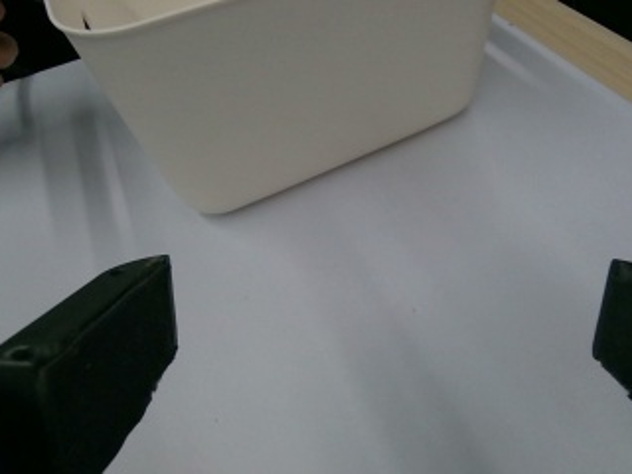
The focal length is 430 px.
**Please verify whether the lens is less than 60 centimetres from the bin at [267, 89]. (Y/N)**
Y

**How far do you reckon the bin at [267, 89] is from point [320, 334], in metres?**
I get 0.143 metres.

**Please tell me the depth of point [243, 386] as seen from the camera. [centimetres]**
It's about 24.3 centimetres away.

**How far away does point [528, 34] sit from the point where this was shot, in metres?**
Point [528, 34] sits about 0.423 metres away.

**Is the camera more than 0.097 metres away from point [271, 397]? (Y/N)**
Y

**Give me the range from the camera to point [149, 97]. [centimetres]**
22.0 centimetres from the camera.

